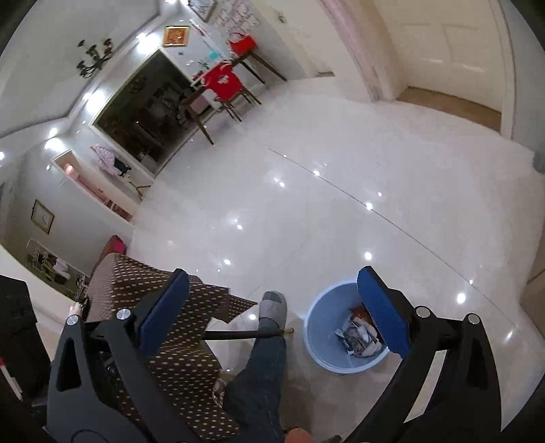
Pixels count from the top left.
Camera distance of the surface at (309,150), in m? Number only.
1.44
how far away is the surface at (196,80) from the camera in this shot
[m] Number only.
3.63
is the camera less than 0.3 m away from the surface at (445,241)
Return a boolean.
False
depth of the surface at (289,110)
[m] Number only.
2.06
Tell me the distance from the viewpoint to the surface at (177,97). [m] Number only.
4.28
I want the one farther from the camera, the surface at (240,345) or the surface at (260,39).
surface at (260,39)
